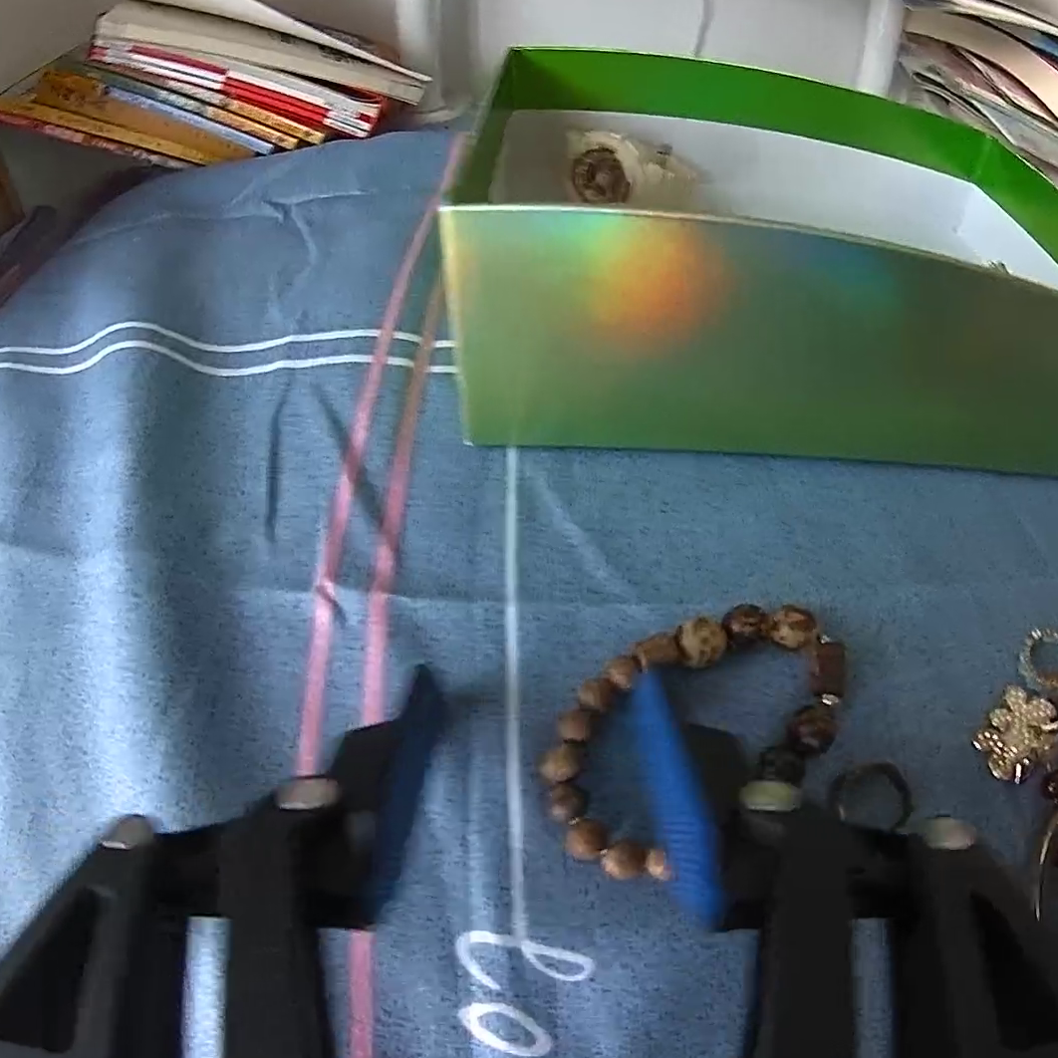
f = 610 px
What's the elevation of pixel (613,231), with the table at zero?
roughly 6.7 cm
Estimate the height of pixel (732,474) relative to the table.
roughly 0.0 cm
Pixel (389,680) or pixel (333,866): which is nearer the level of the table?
pixel (389,680)
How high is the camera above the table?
roughly 12.6 cm
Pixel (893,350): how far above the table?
roughly 4.5 cm
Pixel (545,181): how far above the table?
roughly 1.7 cm
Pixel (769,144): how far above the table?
roughly 3.0 cm
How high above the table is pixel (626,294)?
roughly 5.2 cm
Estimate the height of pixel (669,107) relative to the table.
roughly 4.3 cm
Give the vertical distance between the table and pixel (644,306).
roughly 4.9 cm
